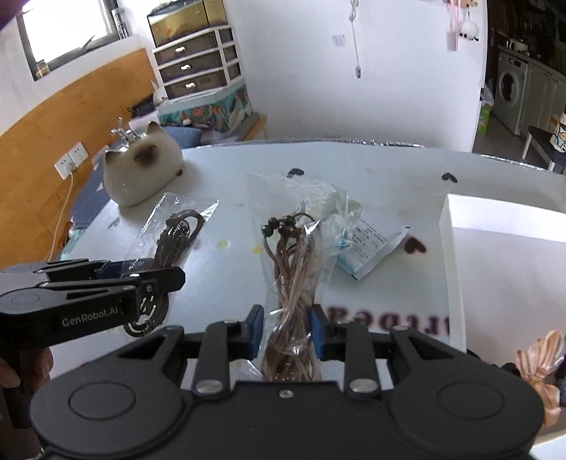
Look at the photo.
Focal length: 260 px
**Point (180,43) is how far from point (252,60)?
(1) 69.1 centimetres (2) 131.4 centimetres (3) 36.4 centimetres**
3

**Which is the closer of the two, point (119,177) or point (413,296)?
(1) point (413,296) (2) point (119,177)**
1

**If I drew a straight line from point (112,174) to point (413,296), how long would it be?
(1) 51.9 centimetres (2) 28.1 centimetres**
1

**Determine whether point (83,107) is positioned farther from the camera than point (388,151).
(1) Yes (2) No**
1

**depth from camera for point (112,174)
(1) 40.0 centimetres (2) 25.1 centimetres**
1

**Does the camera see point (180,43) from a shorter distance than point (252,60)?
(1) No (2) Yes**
2

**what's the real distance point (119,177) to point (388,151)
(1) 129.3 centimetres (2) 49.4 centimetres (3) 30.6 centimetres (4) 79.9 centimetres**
2

